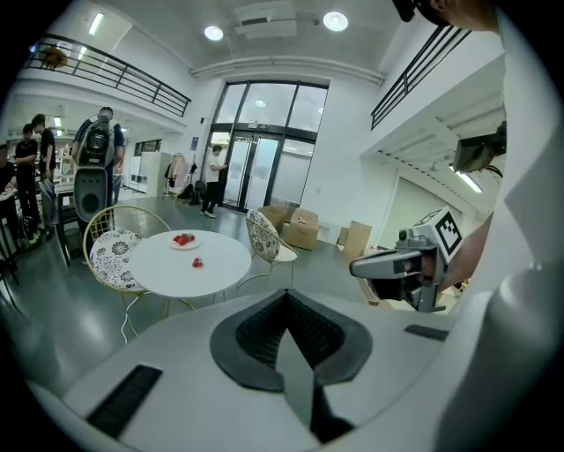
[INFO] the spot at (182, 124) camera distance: 3.18 meters
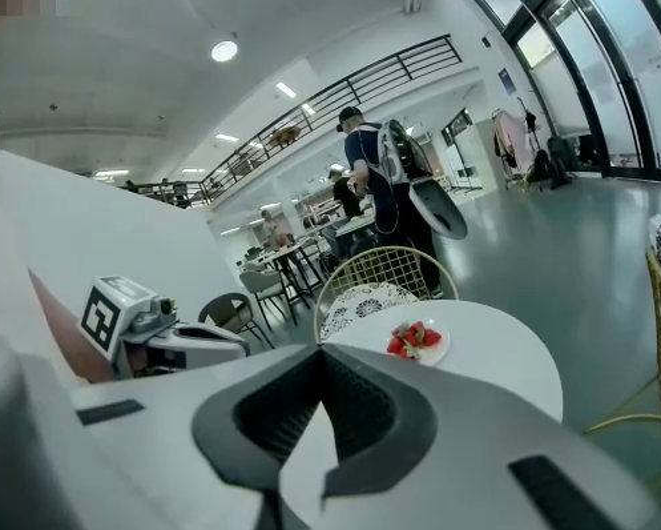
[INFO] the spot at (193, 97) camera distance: 3.20 meters
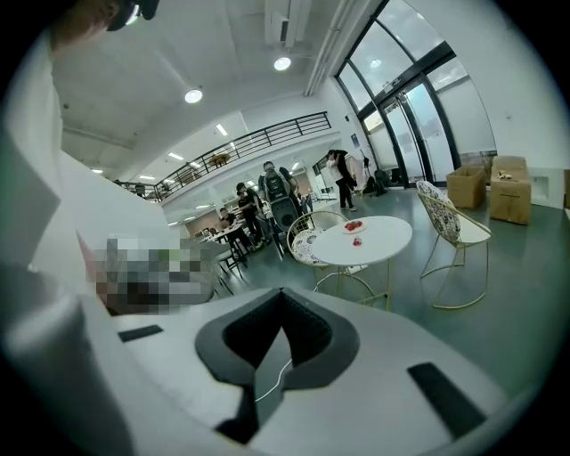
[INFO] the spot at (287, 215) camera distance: 1.94 meters
